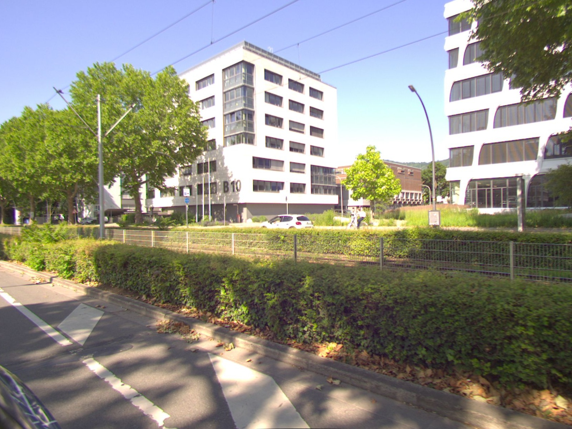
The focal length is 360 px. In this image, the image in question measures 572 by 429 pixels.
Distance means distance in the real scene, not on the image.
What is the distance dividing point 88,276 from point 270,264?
4.55 m

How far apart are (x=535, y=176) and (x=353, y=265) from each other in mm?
32784

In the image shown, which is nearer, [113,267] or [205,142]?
[113,267]

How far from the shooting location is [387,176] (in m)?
32.8

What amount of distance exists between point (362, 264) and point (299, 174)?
4981 centimetres

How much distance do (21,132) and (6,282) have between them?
214 ft

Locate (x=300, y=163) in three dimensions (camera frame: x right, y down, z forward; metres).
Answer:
(2.44, -8.20, 59.58)

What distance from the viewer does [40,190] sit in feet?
218

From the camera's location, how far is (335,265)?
968cm

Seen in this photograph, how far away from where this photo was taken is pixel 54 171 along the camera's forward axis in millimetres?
57745

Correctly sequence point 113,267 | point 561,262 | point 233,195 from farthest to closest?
point 233,195, point 561,262, point 113,267

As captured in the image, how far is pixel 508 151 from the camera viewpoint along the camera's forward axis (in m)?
34.6

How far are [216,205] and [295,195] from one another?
41.5 feet

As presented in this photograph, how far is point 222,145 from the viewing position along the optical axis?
53.9m

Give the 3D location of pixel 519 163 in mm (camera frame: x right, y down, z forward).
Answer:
(22875, -4806, 33711)

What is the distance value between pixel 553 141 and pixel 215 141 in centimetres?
4261

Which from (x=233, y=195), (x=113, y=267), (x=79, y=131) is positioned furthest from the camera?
(x=233, y=195)

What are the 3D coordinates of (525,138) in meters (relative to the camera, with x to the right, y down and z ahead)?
(23.29, -7.17, 33.53)

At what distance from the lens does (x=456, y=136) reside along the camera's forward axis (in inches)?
1488

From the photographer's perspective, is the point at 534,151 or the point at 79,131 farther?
the point at 79,131

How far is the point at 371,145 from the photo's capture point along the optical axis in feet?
113

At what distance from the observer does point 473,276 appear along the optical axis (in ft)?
24.1
